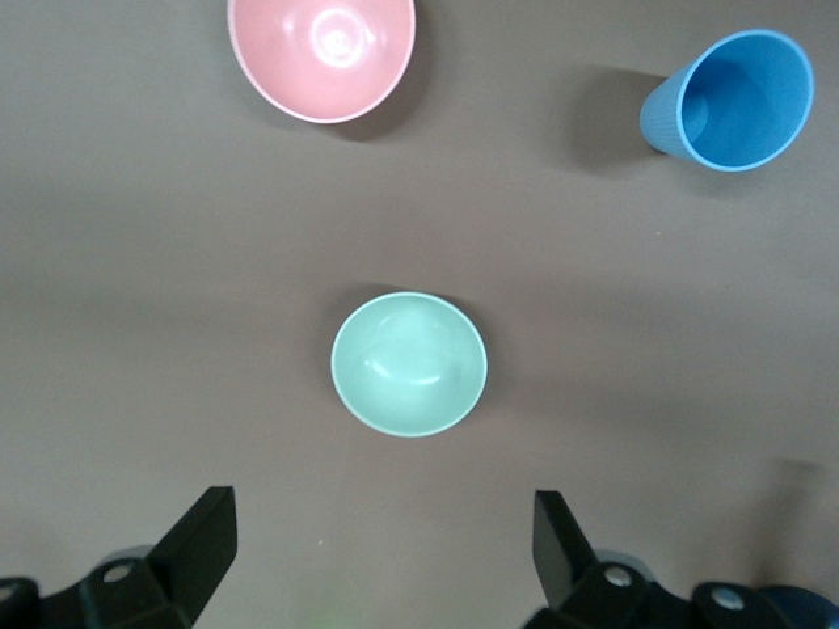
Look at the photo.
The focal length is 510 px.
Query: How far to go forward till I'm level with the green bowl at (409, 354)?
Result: Close to 32.2 centimeters.
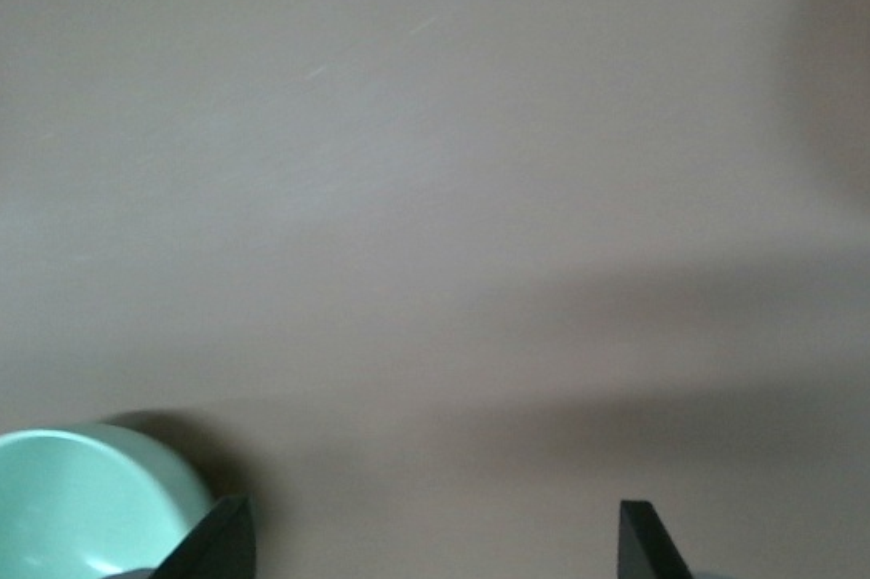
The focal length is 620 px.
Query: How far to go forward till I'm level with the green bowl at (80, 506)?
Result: Close to 15.5 centimeters.
